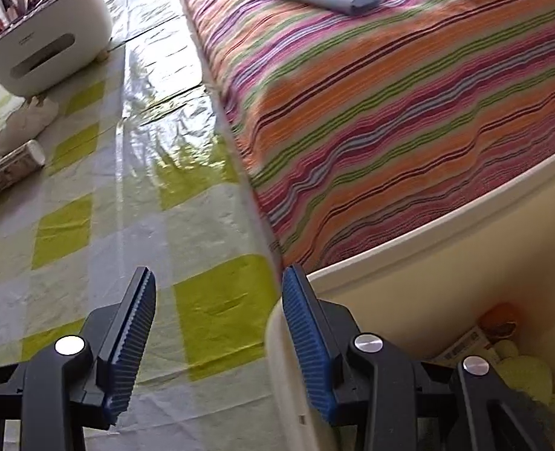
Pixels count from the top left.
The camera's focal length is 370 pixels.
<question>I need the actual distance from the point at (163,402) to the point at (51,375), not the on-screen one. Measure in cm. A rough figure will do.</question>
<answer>10 centimeters</answer>
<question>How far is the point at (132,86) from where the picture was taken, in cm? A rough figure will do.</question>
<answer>36 centimeters</answer>
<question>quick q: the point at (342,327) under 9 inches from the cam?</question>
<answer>Yes</answer>
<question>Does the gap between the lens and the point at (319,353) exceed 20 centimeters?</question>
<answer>No</answer>
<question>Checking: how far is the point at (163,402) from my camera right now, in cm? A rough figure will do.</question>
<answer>15 centimeters</answer>
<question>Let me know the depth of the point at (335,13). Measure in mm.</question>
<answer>316 millimeters</answer>
